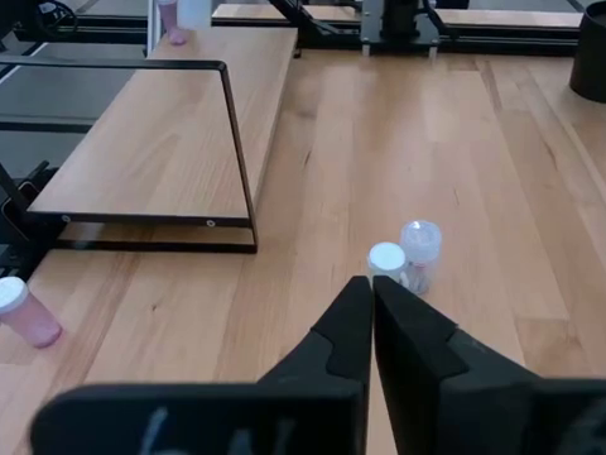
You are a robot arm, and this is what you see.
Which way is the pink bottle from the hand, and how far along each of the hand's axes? 237 mm to the left, 90 mm down and 144 mm forward.
